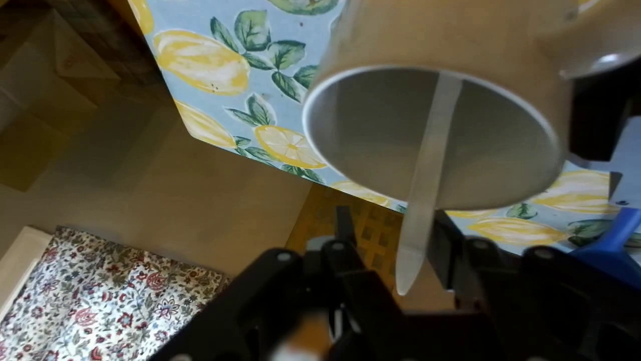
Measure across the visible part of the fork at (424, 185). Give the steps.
Real size ≈ 1.0 cm
Opposite edges: (411, 183), (438, 189)
Size in the image = √((438 − 411)² + (189 − 183)²) = 28 px
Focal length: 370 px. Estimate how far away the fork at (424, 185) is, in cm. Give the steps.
Depth = focal length × real size / size in the image = 370 × 1.0 / 28 = 13.2 cm
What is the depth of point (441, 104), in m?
0.14
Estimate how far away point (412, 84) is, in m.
0.17
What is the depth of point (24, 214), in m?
1.10
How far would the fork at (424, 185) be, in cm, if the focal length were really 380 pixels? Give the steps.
Depth = focal length × real size / size in the image = 380 × 1.0 / 28 = 13.6 cm
